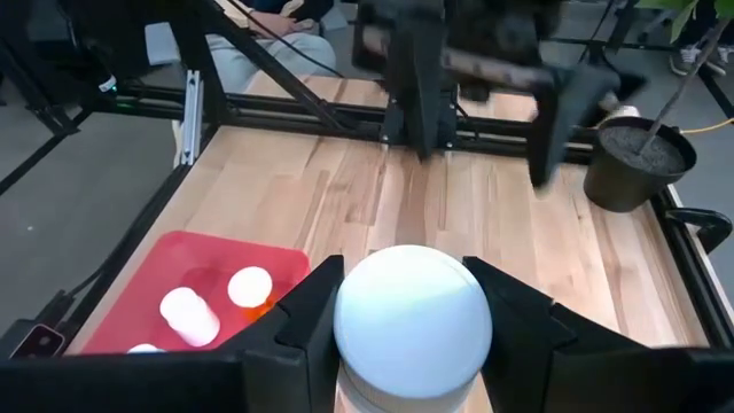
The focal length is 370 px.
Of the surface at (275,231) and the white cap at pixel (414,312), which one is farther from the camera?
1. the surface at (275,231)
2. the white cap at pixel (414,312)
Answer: 1
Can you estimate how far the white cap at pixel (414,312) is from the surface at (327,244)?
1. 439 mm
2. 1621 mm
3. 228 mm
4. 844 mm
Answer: 1
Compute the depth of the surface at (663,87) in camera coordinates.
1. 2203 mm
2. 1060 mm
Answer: 1
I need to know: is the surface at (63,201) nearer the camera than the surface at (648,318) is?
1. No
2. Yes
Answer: 1
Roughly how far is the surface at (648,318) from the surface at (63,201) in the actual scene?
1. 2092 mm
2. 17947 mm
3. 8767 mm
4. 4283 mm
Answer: 1
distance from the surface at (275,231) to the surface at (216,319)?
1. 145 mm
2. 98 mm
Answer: 1
